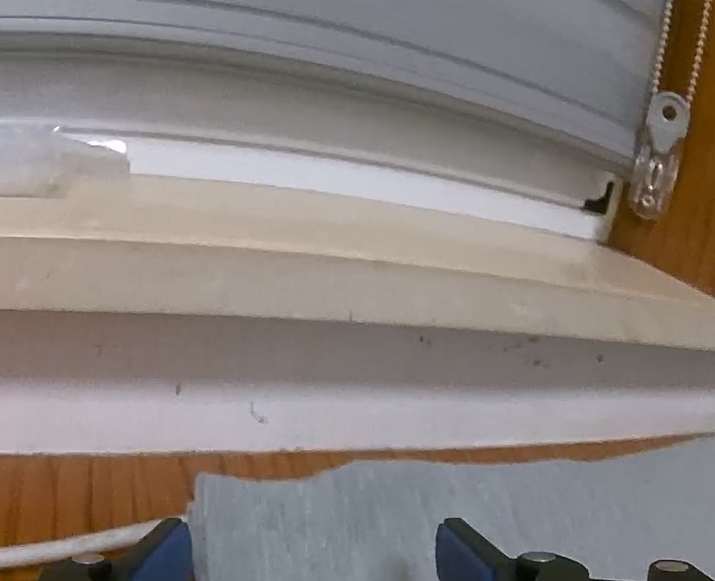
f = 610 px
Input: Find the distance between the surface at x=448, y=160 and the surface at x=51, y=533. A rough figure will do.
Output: Between the surface at x=448, y=160 and the surface at x=51, y=533, the distance is 12 inches.
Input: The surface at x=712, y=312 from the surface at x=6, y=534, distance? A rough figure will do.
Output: Taking depth into account, the surface at x=712, y=312 and the surface at x=6, y=534 are 15 inches apart.
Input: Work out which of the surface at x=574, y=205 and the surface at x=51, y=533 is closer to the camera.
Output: Looking at the surface at x=574, y=205 and the surface at x=51, y=533, the camera sits closer to the surface at x=51, y=533.
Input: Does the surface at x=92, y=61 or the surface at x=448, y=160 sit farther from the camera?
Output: Of the surface at x=92, y=61 and the surface at x=448, y=160, the one sitting further away is the surface at x=448, y=160.
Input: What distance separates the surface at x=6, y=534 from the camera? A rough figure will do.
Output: The surface at x=6, y=534 has a depth from the camera of 7 inches.
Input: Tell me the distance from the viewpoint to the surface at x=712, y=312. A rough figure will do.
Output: From where the picture was taken, the surface at x=712, y=312 is about 13 inches away.
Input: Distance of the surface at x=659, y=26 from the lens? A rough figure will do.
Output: The camera sees the surface at x=659, y=26 at a depth of 14 inches.
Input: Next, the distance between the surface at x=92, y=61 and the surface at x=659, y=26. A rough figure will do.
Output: The Euclidean distance from the surface at x=92, y=61 to the surface at x=659, y=26 measures 14 inches.
